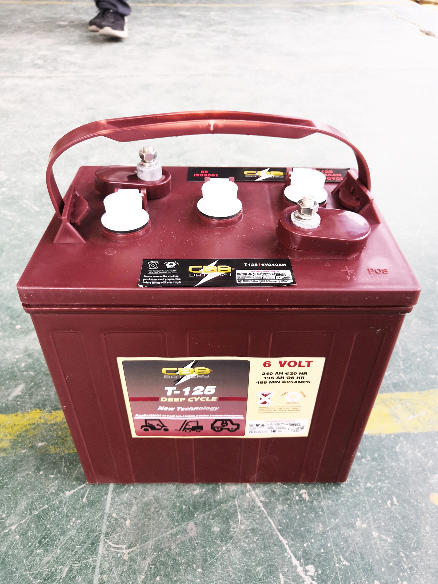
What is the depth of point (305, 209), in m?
0.310
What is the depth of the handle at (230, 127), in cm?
33.3
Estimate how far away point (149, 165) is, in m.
0.367
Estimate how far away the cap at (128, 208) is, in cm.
33.7
